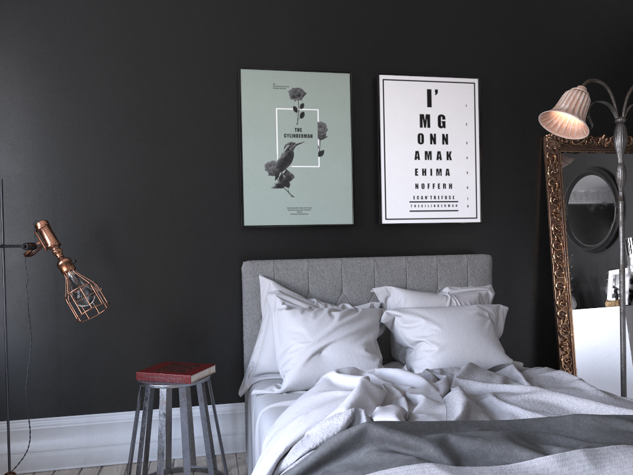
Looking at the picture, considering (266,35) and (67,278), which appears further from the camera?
(266,35)

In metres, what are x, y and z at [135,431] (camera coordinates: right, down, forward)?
(-1.03, 1.04, 3.12)

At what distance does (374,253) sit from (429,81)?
1297 millimetres

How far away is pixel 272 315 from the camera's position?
335cm

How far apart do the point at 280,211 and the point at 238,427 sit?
4.91 feet

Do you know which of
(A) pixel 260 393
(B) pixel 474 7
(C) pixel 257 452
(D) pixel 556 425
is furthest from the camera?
(B) pixel 474 7

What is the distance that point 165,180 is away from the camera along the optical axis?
3.63 metres

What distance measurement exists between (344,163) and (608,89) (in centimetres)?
176

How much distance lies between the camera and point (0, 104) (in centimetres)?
343

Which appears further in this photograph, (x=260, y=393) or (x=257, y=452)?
(x=260, y=393)

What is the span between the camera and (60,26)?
3.50 m

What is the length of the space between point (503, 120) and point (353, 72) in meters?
1.20

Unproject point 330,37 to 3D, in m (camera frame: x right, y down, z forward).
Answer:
(0.10, -1.48, 3.84)

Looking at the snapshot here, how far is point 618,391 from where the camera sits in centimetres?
410

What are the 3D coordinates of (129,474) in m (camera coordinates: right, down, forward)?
(-1.07, 1.29, 3.13)

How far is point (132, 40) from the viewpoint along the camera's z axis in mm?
3583

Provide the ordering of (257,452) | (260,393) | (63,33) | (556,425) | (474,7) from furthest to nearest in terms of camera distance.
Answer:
1. (474,7)
2. (63,33)
3. (260,393)
4. (257,452)
5. (556,425)

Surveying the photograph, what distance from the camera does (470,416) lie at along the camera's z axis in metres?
2.20

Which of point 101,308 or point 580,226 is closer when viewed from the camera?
point 101,308

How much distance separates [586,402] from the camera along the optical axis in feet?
7.52

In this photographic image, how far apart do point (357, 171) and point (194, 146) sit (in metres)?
1.14

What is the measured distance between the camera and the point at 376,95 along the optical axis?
12.8 feet

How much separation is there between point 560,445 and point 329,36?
302 cm
